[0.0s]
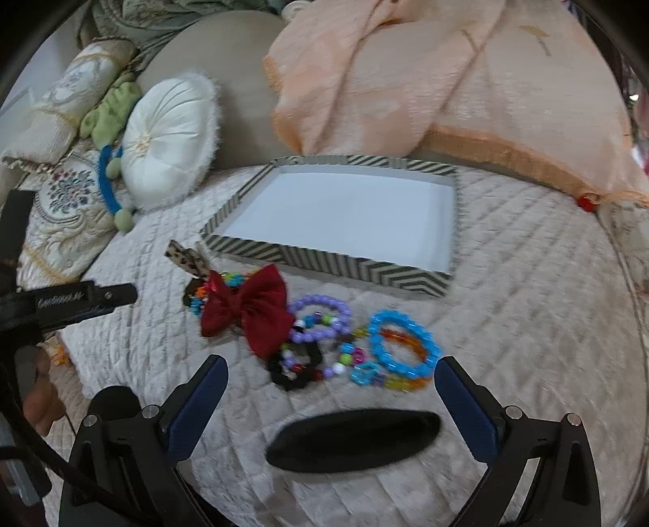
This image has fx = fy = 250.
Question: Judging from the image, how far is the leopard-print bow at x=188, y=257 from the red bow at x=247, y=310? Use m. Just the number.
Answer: 0.10

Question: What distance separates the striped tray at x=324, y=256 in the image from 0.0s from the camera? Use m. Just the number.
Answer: 0.25

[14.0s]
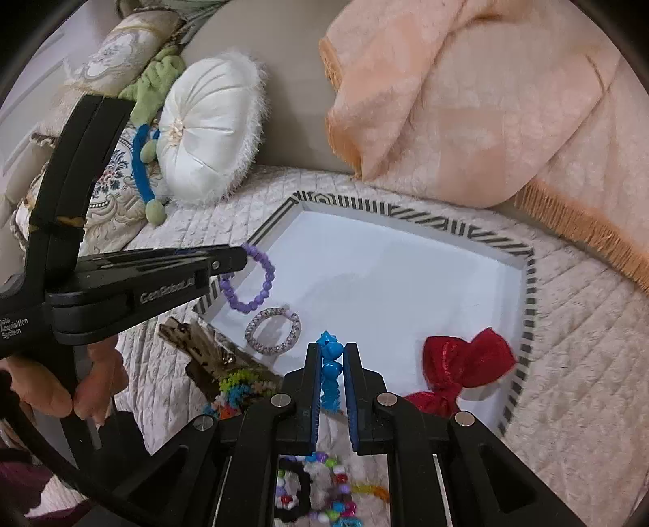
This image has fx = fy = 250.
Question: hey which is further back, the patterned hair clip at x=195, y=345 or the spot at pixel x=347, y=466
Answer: patterned hair clip at x=195, y=345

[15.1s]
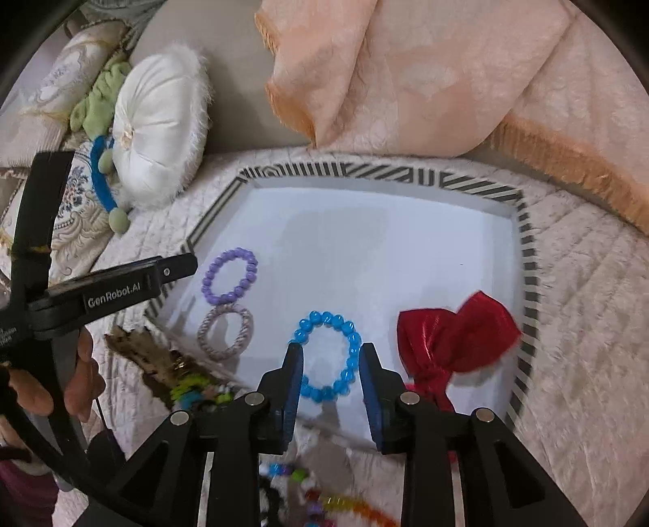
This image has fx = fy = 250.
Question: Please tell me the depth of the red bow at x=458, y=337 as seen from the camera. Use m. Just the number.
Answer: 0.13

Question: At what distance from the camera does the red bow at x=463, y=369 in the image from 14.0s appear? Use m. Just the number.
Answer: 0.17

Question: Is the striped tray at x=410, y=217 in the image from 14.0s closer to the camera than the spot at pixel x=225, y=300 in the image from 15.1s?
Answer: Nope

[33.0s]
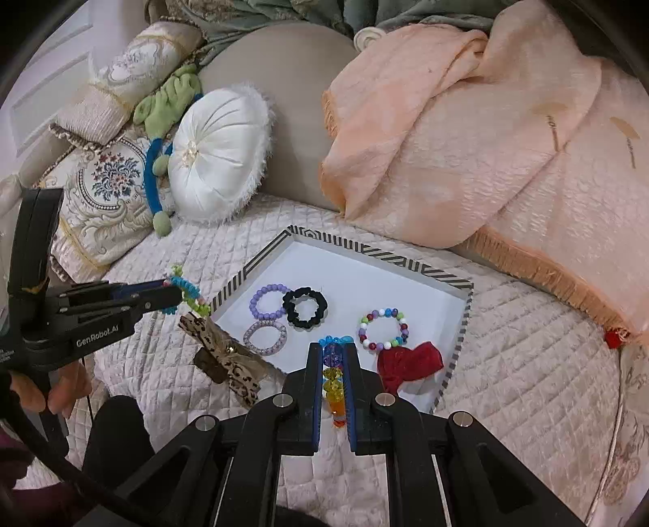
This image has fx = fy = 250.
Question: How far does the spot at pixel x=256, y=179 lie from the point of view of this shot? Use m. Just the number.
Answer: 0.49

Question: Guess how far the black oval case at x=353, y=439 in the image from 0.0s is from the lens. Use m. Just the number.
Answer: 0.13

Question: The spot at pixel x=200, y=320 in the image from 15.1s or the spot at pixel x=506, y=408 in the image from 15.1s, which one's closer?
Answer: spot at pixel x=506, y=408 in the image from 15.1s

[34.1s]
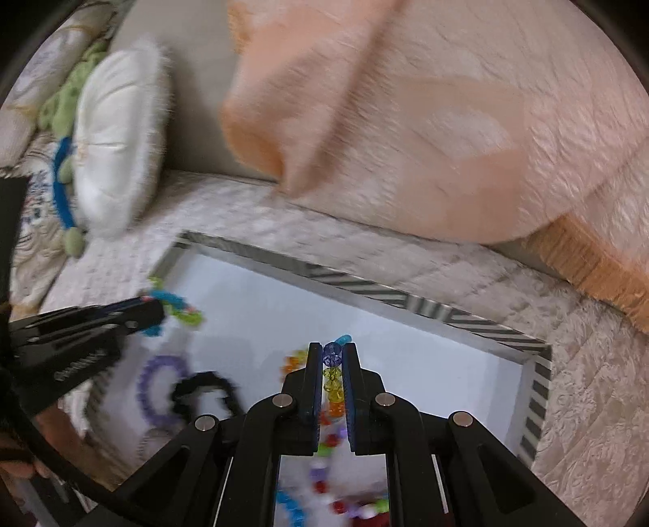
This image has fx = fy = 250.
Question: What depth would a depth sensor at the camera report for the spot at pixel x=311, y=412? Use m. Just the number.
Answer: 0.07

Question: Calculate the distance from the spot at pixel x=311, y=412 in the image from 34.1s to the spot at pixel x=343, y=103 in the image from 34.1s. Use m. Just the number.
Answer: 0.20

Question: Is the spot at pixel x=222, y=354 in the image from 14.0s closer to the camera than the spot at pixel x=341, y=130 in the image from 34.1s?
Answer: Nope

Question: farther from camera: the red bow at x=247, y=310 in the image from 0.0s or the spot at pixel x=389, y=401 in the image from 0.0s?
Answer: red bow at x=247, y=310 in the image from 0.0s

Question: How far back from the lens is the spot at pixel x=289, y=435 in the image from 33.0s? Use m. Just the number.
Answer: 0.06

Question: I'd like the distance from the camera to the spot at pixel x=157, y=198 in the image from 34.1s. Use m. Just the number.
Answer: 0.36

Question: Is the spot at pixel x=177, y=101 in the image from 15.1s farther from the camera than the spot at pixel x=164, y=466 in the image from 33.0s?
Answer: Yep

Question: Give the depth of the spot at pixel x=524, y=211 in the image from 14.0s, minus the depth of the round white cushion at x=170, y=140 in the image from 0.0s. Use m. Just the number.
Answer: -0.17

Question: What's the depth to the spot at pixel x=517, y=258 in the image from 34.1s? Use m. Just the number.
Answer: 0.18

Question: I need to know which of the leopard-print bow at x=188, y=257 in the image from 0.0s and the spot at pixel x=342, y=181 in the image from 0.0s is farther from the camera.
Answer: spot at pixel x=342, y=181 in the image from 0.0s

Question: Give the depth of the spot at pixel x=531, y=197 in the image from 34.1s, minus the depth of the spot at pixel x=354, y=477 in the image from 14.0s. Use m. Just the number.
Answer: -0.04

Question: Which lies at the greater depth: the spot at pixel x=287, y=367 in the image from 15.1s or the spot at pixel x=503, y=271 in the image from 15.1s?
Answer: spot at pixel x=503, y=271 in the image from 15.1s

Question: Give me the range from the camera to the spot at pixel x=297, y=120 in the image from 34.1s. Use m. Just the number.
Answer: 0.18

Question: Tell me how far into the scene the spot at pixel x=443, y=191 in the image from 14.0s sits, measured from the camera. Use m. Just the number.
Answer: 0.31

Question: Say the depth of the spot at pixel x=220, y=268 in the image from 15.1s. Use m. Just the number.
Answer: 0.26

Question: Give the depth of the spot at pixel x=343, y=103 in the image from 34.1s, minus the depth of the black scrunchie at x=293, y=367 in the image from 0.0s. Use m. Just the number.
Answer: -0.05

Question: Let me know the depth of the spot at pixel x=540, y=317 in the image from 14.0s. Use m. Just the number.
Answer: 0.20

